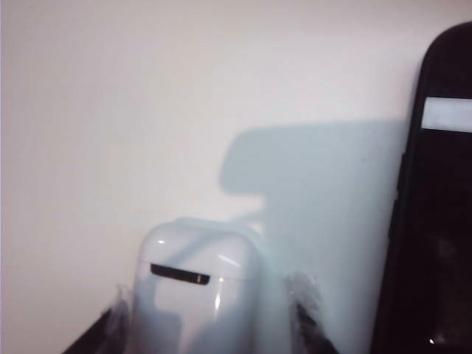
Query: Estimate the left/right move needed to align the gripper with the phone at pixel (435, 222). Reply in plain English.
Result: My estimate is 6.1 cm to the right.
Query: The gripper needs to line up with the case at pixel (195, 287); what side-to-side move does that take? Reply in plain English.
Result: About 0.5 cm to the left.
Query: How far is the phone at pixel (435, 222) from the tool's pointing line, up or down, in the wrist camera image? Reply in plain English.
Result: Should be 2.3 cm up.
Query: how far in front of the tool tip is the case at pixel (195, 287), along the approach
Reply in plain English.
Result: About 0.7 cm.
